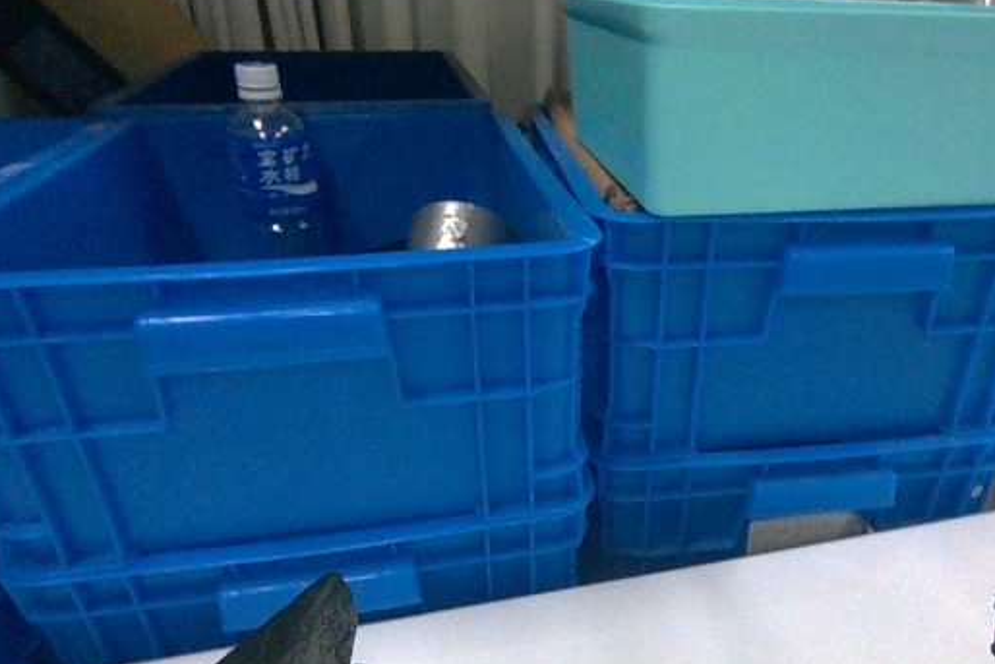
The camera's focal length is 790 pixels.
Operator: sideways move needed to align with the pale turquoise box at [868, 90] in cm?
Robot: Right 12.4 centimetres.
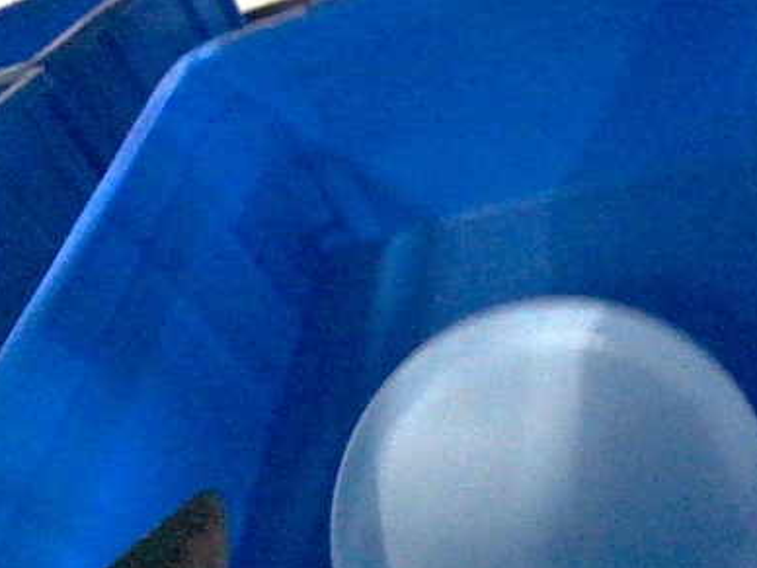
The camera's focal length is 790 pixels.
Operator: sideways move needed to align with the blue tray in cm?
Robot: Right 7.2 centimetres.
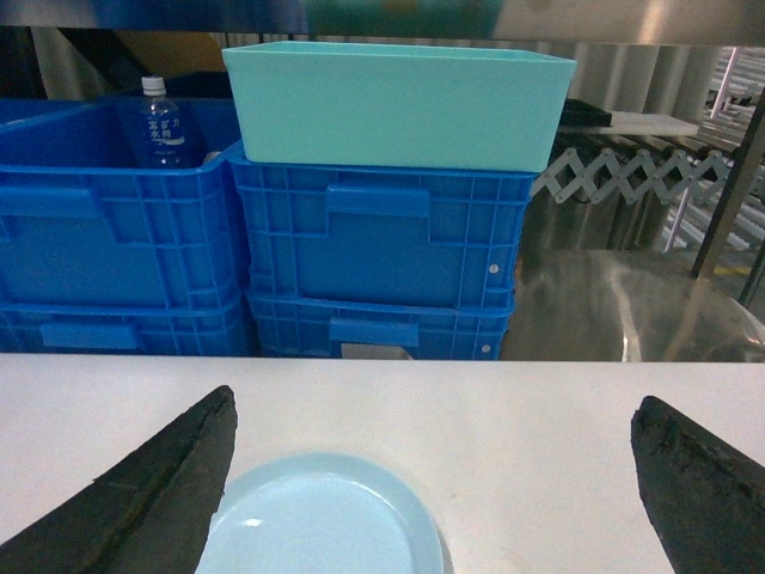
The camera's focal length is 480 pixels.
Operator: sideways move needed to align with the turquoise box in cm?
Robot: Left 1.0 centimetres.
